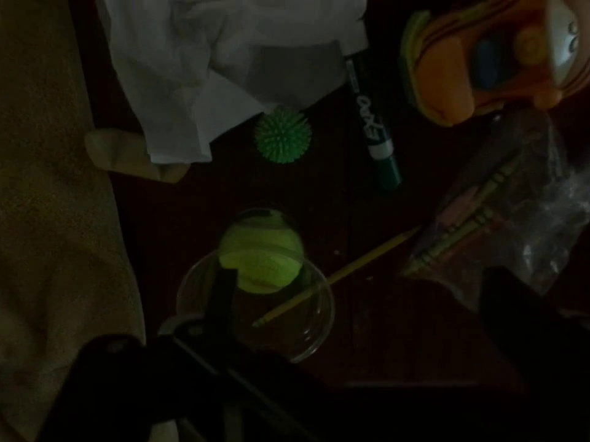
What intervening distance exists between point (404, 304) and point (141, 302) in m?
0.23

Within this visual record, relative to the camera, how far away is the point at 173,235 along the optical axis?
36.5 centimetres

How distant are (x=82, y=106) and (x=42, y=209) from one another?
88 millimetres

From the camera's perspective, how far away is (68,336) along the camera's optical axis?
394 millimetres

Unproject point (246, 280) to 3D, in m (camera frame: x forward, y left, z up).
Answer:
(0.295, 0.032, -0.039)

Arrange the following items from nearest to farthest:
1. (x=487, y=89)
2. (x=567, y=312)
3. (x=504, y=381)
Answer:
(x=487, y=89)
(x=567, y=312)
(x=504, y=381)

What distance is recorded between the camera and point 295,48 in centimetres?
29.3

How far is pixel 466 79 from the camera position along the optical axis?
0.26 meters

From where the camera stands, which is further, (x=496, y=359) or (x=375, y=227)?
(x=496, y=359)

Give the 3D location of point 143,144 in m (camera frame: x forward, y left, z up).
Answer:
(0.312, 0.106, 0.054)

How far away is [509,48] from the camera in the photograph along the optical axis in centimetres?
25.9

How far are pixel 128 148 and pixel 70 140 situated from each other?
4.5cm

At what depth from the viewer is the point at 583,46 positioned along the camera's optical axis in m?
0.25

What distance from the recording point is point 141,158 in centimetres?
31.1

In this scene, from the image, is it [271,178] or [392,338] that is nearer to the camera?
[271,178]

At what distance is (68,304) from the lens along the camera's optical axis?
15.01 inches

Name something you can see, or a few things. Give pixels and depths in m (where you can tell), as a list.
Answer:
- yellow-green round ball (263,255): 0.282 m
- clear round plastic cup (319,312)

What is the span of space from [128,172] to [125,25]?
0.316ft
